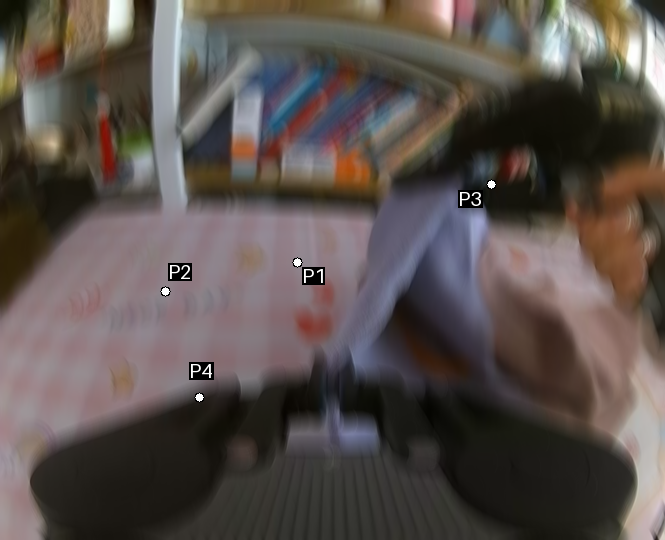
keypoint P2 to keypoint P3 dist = 12.1 inches
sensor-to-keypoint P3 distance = 7.6 inches
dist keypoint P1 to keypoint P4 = 10.8 inches
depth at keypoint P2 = 11.2 inches
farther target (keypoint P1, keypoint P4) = keypoint P1
